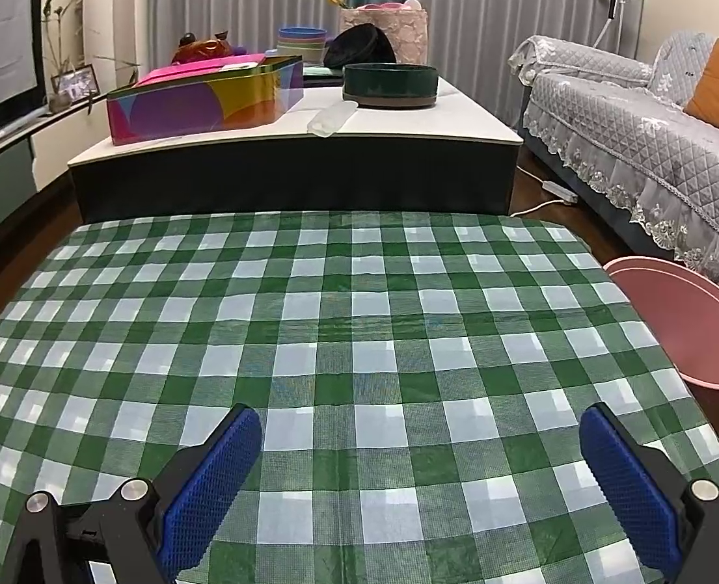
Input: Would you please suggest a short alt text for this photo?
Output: Gripper above a checked tablecloth in a living room
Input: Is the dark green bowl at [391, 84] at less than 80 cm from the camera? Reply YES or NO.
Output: YES
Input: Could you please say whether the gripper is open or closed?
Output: Open
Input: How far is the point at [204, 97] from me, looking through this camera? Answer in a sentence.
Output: The point at [204, 97] appears at a camera distance of 41.7 cm.
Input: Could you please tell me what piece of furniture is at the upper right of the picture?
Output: A sofa with a quilted cover
